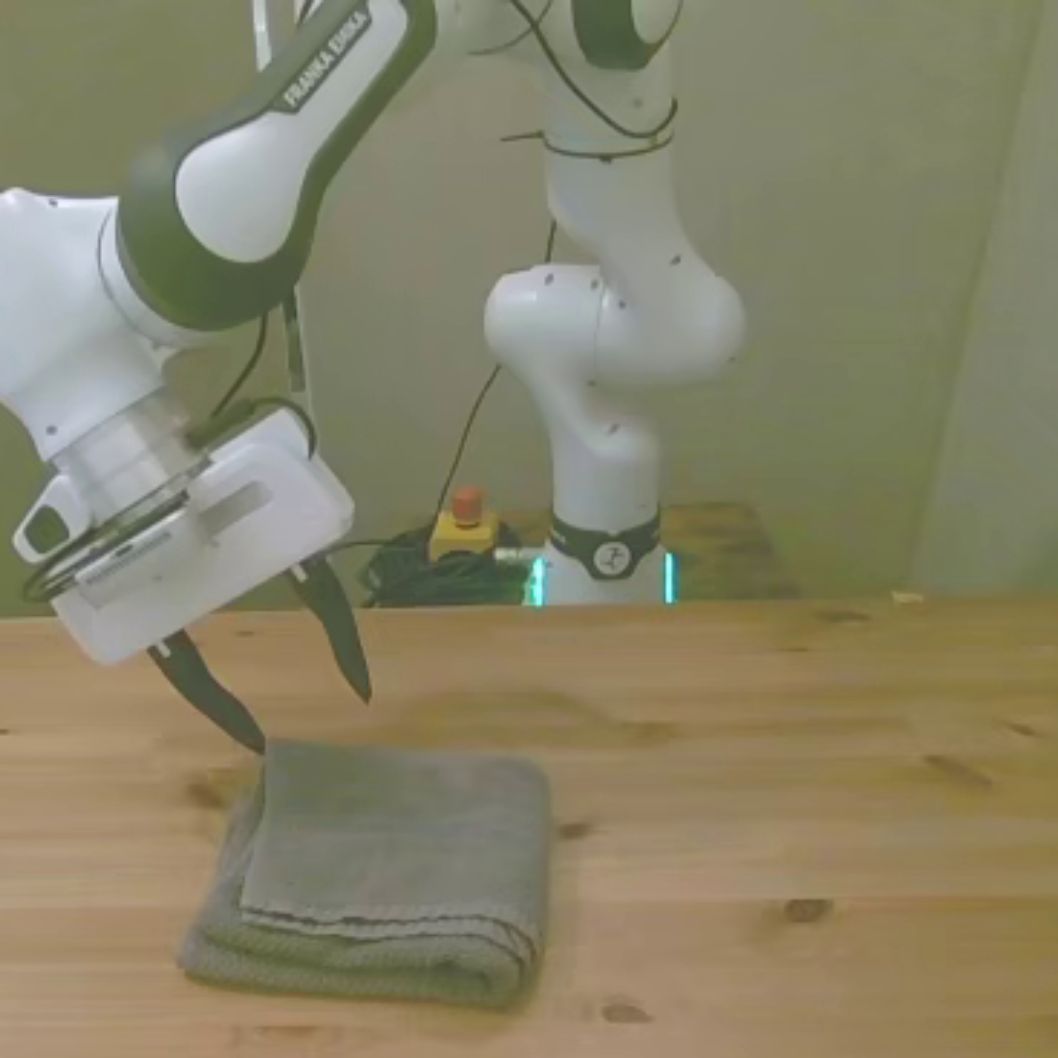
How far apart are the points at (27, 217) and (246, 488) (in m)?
0.183
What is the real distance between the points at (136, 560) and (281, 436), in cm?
12.2
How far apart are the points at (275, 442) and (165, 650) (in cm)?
16.1
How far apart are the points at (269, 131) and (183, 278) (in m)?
0.093
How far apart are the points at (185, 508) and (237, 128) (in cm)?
20.7
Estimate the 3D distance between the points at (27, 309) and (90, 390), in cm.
5.1
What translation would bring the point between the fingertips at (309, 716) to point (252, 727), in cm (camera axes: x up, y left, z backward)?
-0.8, 4.0, -1.2
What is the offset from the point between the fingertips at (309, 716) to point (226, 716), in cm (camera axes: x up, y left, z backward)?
0.0, 5.4, 0.4
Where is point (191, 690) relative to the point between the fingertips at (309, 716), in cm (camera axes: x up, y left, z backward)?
1.7, 7.6, 0.9
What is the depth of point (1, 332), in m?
0.613
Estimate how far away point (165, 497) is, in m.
0.664
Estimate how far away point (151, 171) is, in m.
0.567
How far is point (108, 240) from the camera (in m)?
0.619
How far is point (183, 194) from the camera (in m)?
0.563
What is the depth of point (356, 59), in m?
0.624
